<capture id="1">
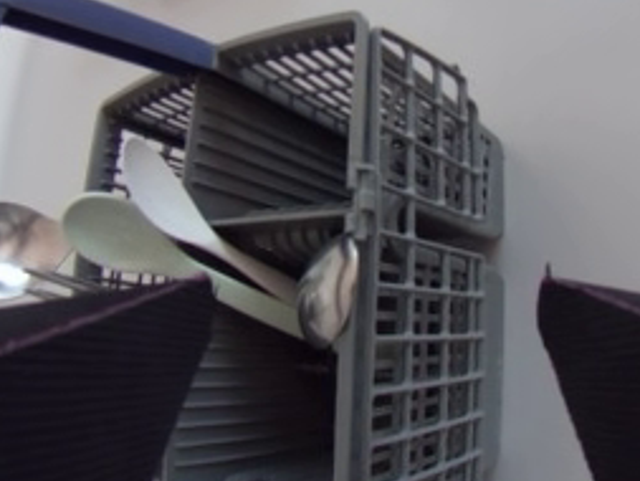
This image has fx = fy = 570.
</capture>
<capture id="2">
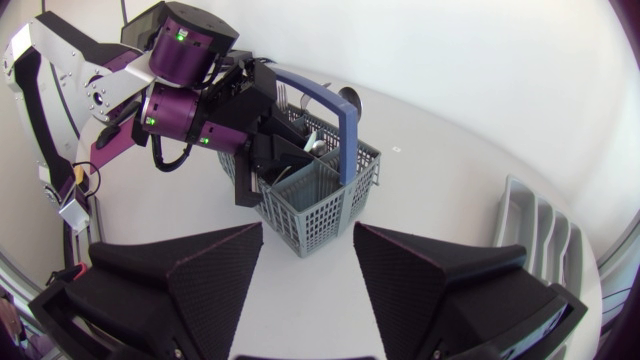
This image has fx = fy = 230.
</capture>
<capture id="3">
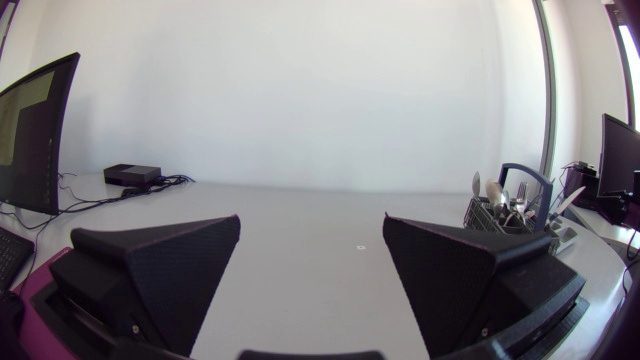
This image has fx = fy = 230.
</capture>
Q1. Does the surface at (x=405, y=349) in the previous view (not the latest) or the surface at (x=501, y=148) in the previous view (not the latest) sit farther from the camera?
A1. The surface at (x=501, y=148) in the previous view (not the latest) is more distant.

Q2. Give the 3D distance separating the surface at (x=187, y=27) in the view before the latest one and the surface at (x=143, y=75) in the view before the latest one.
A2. They're about 0.056 m apart.

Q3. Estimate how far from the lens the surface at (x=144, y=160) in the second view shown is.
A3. Estimated at 0.482 m.

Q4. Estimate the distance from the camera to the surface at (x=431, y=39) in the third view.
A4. Maybe 0.727 m.

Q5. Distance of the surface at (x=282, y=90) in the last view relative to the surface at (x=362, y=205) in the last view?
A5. Around 0.468 m.

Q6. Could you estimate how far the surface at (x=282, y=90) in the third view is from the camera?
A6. 0.752 m from the camera.

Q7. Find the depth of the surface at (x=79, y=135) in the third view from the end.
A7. The surface at (x=79, y=135) in the third view from the end sits about 0.509 m away.

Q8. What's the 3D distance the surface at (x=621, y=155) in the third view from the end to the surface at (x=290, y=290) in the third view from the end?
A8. My estimate is 0.145 m.

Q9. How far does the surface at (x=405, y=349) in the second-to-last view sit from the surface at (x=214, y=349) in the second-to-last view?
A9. It comes to 0.070 m.

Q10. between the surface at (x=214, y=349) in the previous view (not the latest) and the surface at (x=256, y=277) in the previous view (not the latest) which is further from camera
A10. I think the surface at (x=256, y=277) in the previous view (not the latest).

